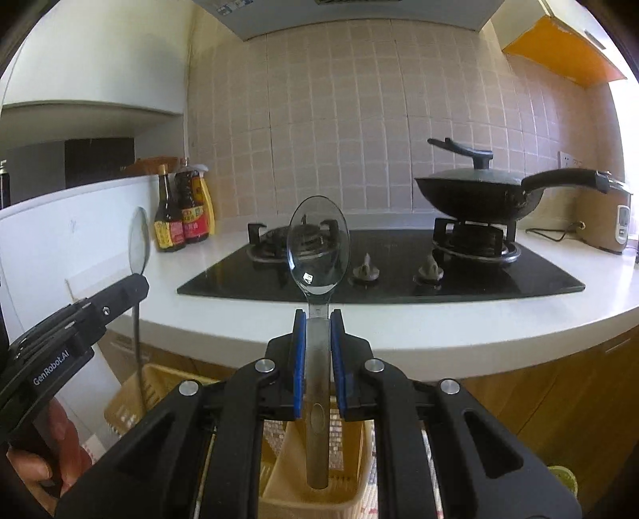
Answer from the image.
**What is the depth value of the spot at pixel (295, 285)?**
376mm.

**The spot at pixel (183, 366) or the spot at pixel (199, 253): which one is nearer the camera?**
It's the spot at pixel (183, 366).

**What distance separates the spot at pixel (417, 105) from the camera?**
626mm.

